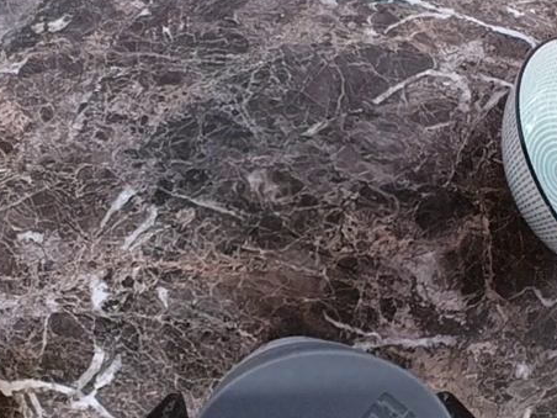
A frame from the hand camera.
Q: For this image, is the camera closer to the spot at pixel (x=48, y=59) or not, when compared with the spot at pixel (x=5, y=245)?
A: No
Q: For this image, is the camera closer to the spot at pixel (x=81, y=81) or not, when compared with the spot at pixel (x=513, y=275)?
A: No
Q: For this image, is the camera closer to the spot at pixel (x=105, y=374) or not, when compared with the spot at pixel (x=19, y=101)?
A: Yes
